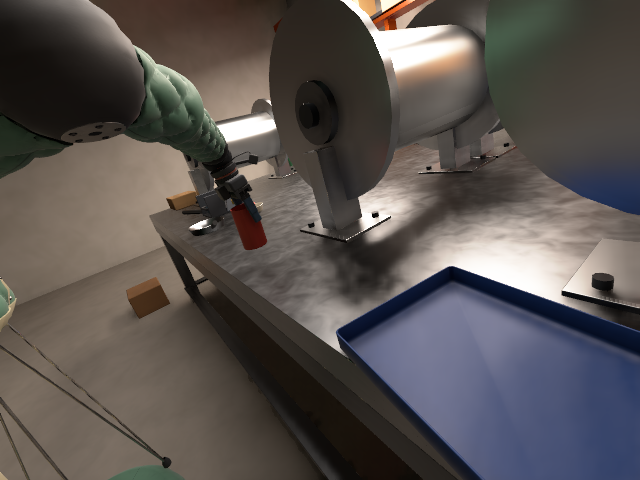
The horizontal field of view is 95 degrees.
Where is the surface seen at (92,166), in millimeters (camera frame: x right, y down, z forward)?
(-3296, -1065, 4293)

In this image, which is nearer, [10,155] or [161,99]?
[10,155]

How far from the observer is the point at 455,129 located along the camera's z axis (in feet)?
4.102

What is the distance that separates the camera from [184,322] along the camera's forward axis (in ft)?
8.001

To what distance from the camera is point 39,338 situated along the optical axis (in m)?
2.879

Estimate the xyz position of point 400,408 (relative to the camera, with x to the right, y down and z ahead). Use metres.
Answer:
(0.093, 0.195, 0.343)

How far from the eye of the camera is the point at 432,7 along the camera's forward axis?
3.702 feet

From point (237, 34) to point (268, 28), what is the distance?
65.2 centimetres

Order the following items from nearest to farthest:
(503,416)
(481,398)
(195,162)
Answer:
(503,416) → (481,398) → (195,162)

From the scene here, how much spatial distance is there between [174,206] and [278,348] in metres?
1.392

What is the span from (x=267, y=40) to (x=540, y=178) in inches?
234.83

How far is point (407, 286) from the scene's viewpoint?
1.930 ft

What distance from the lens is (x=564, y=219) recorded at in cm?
67.2

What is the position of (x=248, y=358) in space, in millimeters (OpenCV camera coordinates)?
(-381, 632, 1579)

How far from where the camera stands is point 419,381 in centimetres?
38.2

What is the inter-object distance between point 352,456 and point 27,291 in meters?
5.101

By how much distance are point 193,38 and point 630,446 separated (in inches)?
241.67

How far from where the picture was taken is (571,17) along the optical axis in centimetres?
40.6

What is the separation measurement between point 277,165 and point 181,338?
158.0cm

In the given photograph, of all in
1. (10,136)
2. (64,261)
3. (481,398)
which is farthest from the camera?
(64,261)

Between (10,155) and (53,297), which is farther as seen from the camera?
(53,297)

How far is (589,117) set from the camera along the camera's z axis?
1.422ft

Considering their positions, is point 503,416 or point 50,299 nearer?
point 503,416
